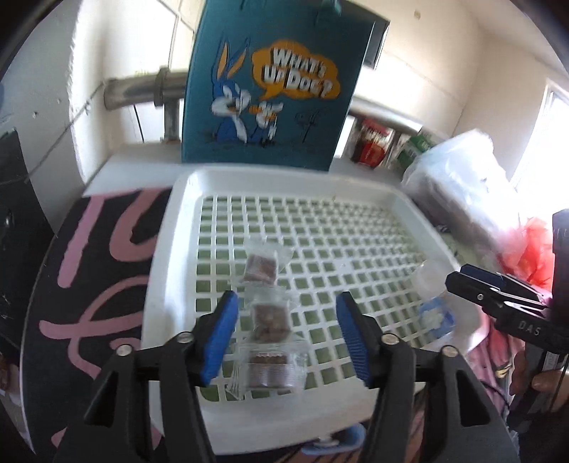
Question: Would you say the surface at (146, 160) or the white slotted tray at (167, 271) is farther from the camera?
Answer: surface at (146, 160)

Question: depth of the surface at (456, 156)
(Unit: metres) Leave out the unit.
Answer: 0.303

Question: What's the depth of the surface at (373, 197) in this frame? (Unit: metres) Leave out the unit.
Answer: 0.297

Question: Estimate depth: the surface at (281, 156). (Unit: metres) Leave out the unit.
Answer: 0.342

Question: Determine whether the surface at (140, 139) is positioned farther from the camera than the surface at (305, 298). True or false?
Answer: True

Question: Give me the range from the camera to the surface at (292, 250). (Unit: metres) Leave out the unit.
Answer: 0.202

